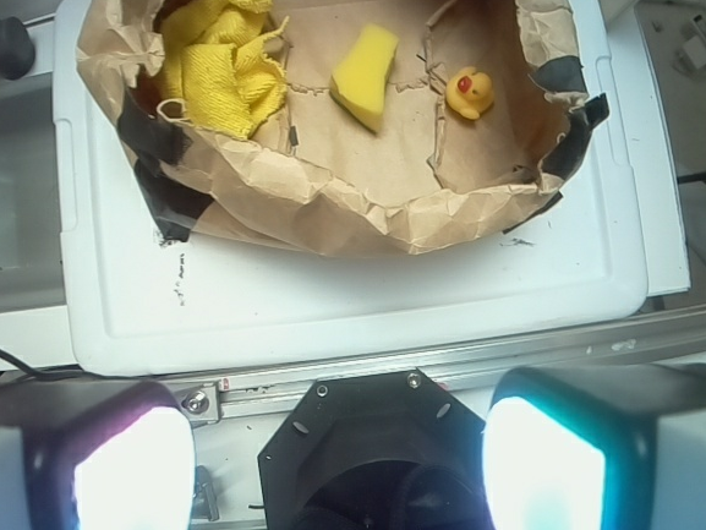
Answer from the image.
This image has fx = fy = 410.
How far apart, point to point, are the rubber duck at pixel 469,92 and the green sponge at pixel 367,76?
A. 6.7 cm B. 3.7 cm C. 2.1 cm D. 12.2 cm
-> A
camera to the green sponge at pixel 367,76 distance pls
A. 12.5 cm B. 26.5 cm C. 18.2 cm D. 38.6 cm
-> B
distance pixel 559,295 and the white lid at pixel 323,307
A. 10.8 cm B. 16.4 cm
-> B
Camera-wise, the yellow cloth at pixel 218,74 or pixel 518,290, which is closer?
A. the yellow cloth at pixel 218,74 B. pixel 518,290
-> A
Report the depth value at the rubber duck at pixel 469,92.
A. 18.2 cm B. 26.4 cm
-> B
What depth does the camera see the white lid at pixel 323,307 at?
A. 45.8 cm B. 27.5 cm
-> B
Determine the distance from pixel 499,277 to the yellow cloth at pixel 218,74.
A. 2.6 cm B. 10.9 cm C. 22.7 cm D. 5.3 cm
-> C
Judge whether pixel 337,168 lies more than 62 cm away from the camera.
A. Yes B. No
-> B
